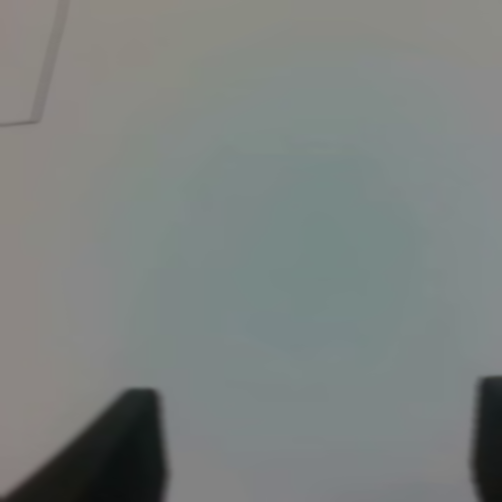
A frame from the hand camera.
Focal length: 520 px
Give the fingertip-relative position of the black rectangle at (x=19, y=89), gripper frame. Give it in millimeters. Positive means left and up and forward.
232, 31, 382
